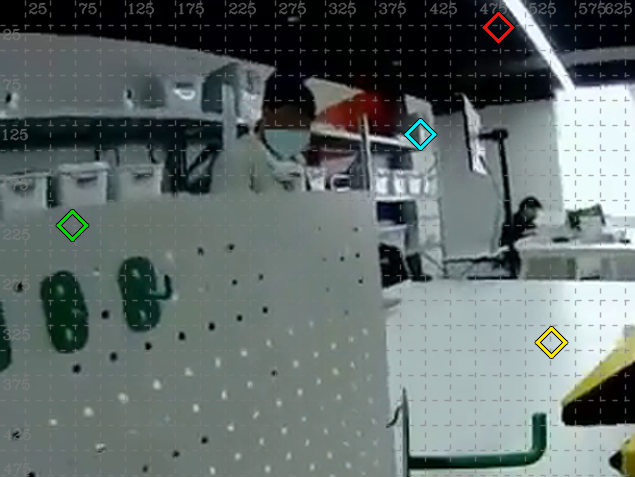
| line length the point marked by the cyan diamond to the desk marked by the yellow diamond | 399.2cm |
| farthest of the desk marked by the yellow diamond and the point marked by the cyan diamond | the point marked by the cyan diamond |
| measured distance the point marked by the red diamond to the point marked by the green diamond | 444.1cm |
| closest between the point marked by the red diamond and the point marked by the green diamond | the point marked by the green diamond |
